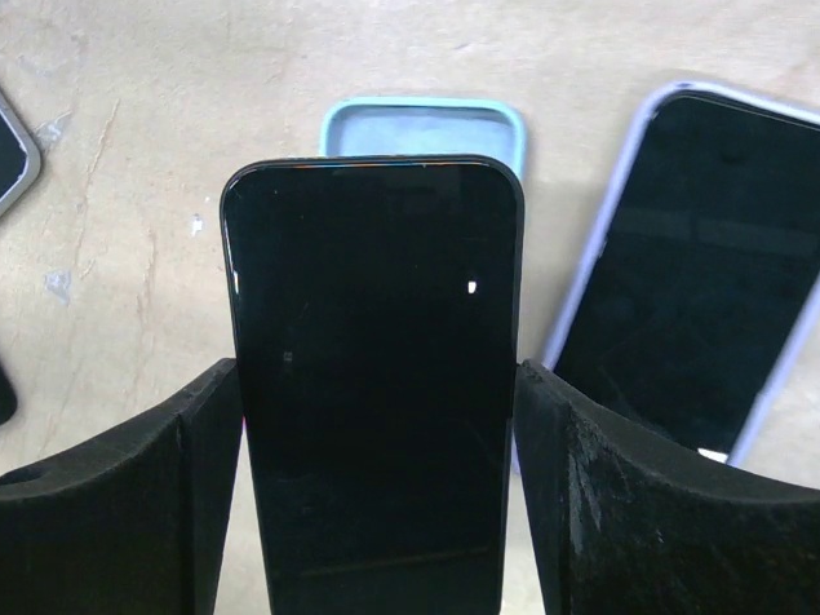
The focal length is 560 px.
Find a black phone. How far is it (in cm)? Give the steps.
Location: (747, 181)
Edges: (605, 203), (817, 310)
Size in the image = √((817 - 605)² + (310 - 203)²) = 237 px
Real size ≈ 7.7 cm
Distance from the camera = focal length · real size / size in the image = 560 · 7.7 / 237 = 18.2 cm
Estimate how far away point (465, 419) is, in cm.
14.3
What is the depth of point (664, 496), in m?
0.07
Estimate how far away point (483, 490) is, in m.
0.15
